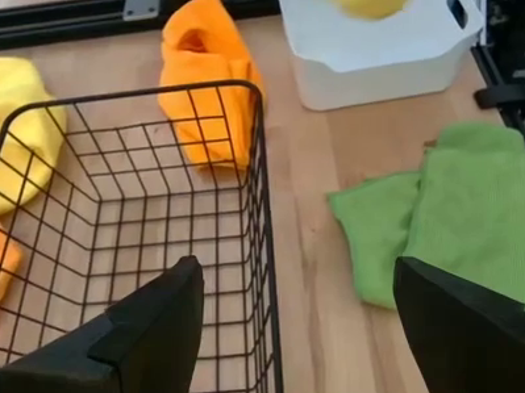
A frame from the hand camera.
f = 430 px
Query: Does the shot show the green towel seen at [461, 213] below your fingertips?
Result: No.
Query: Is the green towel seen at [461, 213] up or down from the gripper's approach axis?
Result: Go down.
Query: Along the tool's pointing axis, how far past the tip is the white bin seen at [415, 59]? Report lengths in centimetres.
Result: Looks like 37 cm.
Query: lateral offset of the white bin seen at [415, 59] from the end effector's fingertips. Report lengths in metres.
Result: My estimate is 0.15 m to the right.
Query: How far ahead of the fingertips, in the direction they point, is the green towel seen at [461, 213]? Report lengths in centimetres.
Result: Around 26 cm forward.
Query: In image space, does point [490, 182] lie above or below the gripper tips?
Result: In the picture, point [490, 182] is above the gripper tips.
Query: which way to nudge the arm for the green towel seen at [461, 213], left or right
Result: That's right.
